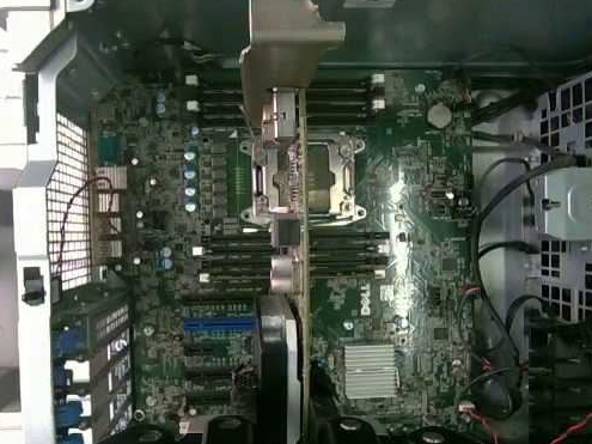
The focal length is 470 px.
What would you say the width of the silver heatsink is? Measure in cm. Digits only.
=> 4.4
